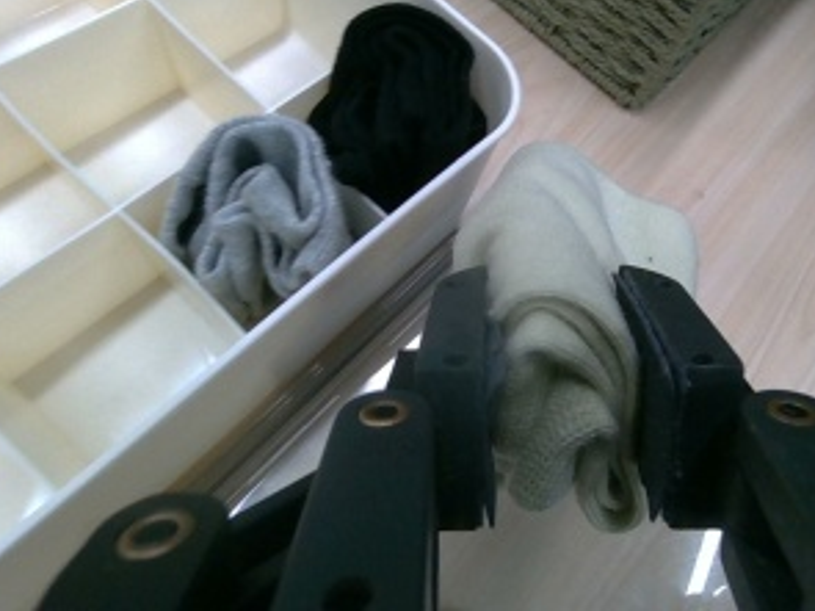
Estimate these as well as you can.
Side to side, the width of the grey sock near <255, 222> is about 0.049 meters.
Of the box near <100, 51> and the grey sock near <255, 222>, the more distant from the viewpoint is the box.
